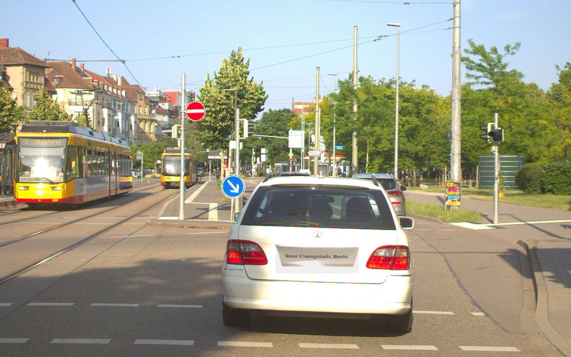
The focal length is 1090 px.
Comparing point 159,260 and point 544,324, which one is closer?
point 544,324

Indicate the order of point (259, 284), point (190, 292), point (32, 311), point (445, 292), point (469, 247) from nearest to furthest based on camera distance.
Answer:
point (259, 284)
point (32, 311)
point (190, 292)
point (445, 292)
point (469, 247)

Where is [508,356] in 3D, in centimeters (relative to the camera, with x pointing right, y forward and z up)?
(189, 921, -150)

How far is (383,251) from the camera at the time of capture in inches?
356

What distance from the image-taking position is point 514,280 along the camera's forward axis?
16.4 m

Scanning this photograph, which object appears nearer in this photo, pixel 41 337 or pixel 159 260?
pixel 41 337

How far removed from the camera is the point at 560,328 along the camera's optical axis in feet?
36.7

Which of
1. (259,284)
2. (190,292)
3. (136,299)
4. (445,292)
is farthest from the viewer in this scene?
(445,292)

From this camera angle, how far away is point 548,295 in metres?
13.3

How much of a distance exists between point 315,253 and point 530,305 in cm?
451

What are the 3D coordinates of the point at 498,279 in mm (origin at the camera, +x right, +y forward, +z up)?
(3237, 16463, -1522)

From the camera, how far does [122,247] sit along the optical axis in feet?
69.5

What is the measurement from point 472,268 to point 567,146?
185ft

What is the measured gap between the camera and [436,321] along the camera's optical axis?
11309 mm

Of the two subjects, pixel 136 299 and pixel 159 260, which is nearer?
pixel 136 299

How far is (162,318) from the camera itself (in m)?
10.9

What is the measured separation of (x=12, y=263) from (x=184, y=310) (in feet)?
21.2

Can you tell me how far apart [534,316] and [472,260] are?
7980mm

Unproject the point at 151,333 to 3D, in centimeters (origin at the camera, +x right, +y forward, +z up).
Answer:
(-124, 1003, -142)

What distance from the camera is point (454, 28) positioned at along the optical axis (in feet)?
137

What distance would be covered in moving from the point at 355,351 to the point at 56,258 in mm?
10406

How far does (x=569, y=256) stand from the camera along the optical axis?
63.6 ft

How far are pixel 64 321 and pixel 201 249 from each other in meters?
10.4
